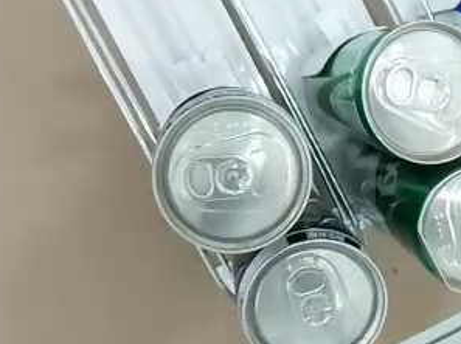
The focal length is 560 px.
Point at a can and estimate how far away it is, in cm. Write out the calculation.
Location: (232, 174)
Opposite edges: (232, 89), (232, 251)
Span in the image = 251 - 89 = 162 px
True span ≈ 5.5 cm
Distance from the camera = focal length × true span / span in the image = 560 × 5.5 / 162 = 19.0 cm
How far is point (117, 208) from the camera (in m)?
0.34
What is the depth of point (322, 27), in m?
0.30
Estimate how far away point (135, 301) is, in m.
0.36
